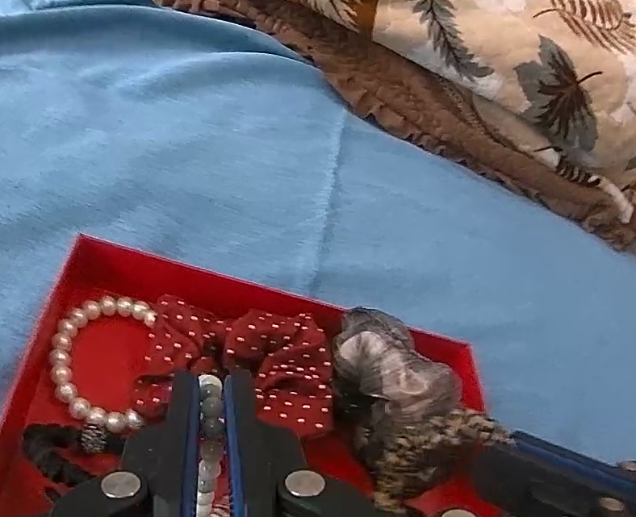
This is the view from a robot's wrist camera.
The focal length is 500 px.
**Question:** Say how far the surface at (x=182, y=241) is from the surface at (x=148, y=173). (in cm) Leave out the unit.
**Answer:** 6.6

**Question:** Which is at less depth: the surface at (x=461, y=287) or the surface at (x=494, y=193)?
**Answer:** surface at (x=461, y=287)

**Question:** distance camera the surface at (x=182, y=241)
(in cm) Leave out the unit.
**Answer:** 30.3

**Question:** distance the surface at (x=494, y=193) and the surface at (x=461, y=287)
(in cm) Leave out the unit.
**Answer:** 22.0

